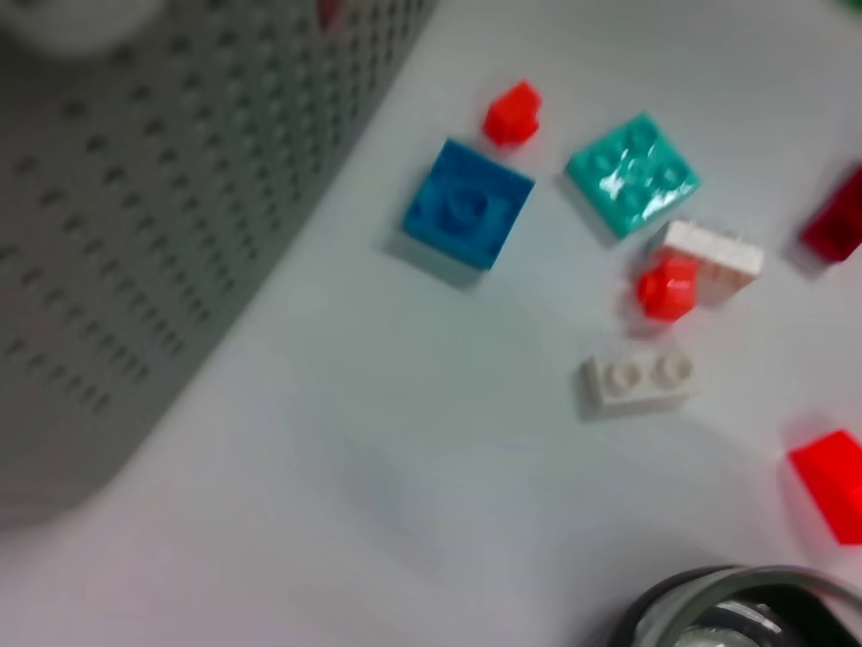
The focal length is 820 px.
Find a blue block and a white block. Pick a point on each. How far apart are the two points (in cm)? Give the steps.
Blue block: at (468, 202), depth: about 26.2 cm
White block: at (648, 380), depth: about 24.9 cm
Offset in the image plane: about 7.8 cm
Depth offset = 26.2 - 24.9 = 1.3 cm
Straight-line distance = sqrt(offset in the image plane^2 + depth offset^2) = sqrt(7.8^2 + 1.3^2) = 7.9 cm
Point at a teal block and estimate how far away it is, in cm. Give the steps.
Position in the image: (633, 174)
Opposite edges: (592, 205), (671, 144)
Apparent size = sqrt((671 - 592)^2 + (205 - 144)^2) = 100 px
Physical size: about 3.3 cm
Depth = focal length * physical size / apparent size = 820 * 3.3 / 100 = 27.1 cm
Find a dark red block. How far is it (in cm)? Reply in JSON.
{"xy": [833, 235], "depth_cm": 27.0}
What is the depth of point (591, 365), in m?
0.253
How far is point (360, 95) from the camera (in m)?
0.229
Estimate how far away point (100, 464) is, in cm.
21.1
